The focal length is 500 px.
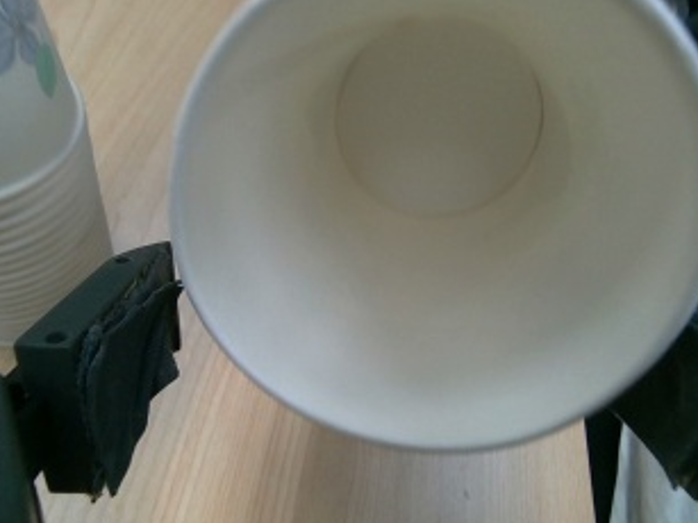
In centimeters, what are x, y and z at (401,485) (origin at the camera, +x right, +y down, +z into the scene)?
(2.2, 9.7, 21.3)

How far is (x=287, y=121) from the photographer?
89 millimetres

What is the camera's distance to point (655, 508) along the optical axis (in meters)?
0.225

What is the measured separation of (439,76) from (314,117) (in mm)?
28

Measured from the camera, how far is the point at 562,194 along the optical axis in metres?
0.096

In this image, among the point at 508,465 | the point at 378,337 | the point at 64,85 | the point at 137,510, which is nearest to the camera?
the point at 378,337

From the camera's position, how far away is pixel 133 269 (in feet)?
0.280

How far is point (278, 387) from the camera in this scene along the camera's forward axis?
0.073 m

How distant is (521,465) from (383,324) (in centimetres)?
18.1

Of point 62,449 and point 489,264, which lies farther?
point 489,264

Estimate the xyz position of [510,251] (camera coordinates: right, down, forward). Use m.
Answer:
(0.032, -0.002, 0.100)

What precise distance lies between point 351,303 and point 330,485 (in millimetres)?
141

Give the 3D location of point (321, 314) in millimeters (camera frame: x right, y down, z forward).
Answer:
(-5, 10, 88)

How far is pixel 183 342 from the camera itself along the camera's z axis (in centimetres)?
21.9

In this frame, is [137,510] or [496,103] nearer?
[496,103]

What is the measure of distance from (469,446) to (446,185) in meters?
0.067

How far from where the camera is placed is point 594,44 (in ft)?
0.275

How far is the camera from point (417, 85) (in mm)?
105

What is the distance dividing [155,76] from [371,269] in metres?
0.267

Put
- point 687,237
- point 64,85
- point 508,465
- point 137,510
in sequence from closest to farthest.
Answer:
point 687,237
point 64,85
point 137,510
point 508,465

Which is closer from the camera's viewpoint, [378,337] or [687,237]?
[687,237]

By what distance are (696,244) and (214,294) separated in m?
0.066

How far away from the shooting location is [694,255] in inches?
2.60
